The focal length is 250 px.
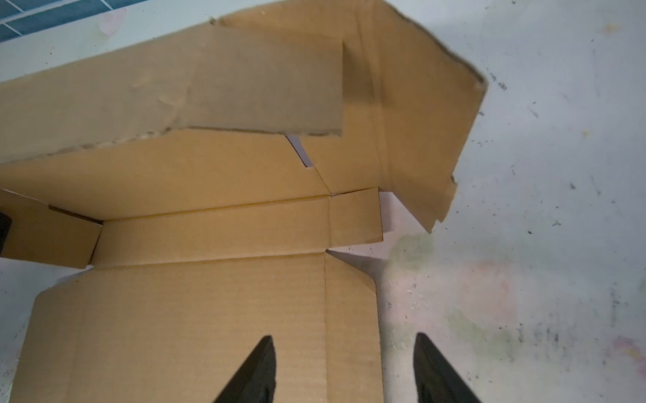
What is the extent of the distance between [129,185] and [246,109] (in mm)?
201

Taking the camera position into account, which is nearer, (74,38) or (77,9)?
(74,38)

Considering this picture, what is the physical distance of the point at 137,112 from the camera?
0.286 feet

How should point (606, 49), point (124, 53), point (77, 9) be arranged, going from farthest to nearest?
1. point (77, 9)
2. point (606, 49)
3. point (124, 53)

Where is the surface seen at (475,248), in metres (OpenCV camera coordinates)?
(0.125, 0.036, 0.193)

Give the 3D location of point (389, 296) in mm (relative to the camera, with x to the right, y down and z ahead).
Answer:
(56, 74, 202)

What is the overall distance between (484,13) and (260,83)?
28.6 cm

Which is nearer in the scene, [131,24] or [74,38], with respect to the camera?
[131,24]

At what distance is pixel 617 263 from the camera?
0.17 metres

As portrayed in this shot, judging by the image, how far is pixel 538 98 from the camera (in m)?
0.21

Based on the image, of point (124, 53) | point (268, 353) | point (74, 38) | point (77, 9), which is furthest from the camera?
point (77, 9)

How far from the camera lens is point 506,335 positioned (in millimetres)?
173

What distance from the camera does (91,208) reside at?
0.27 m

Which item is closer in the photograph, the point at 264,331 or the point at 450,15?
the point at 264,331

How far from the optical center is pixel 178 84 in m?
0.09

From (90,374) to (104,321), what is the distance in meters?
0.05

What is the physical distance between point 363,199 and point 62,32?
574 millimetres

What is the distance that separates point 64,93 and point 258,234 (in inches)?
6.30

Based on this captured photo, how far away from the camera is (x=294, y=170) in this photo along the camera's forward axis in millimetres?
201

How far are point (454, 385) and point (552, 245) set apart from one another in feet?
0.60

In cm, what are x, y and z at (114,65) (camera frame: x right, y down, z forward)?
(-8.1, -5.0, 10.5)

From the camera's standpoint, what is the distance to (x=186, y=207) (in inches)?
10.48

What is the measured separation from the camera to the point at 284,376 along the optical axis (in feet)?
0.68
